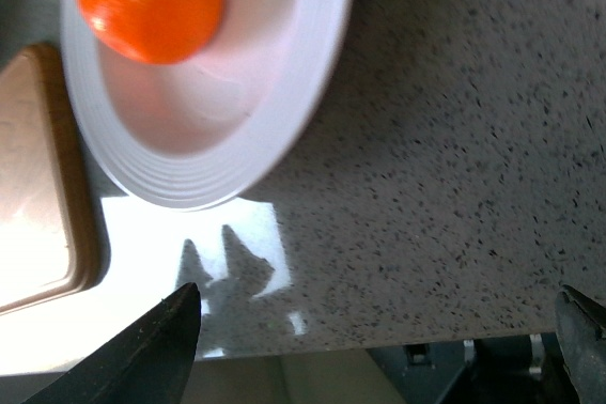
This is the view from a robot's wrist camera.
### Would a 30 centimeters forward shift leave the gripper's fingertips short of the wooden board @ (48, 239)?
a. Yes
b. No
b.

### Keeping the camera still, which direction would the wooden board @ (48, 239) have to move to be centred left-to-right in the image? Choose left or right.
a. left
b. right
b.

